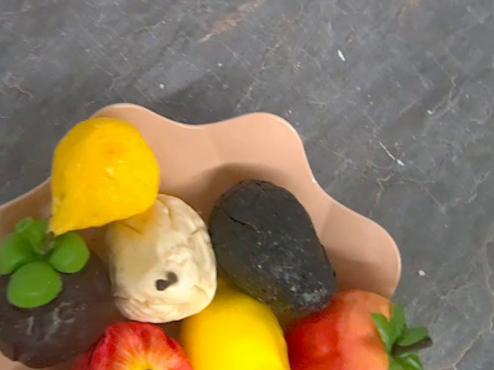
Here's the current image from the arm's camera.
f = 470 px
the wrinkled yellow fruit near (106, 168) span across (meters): 0.052
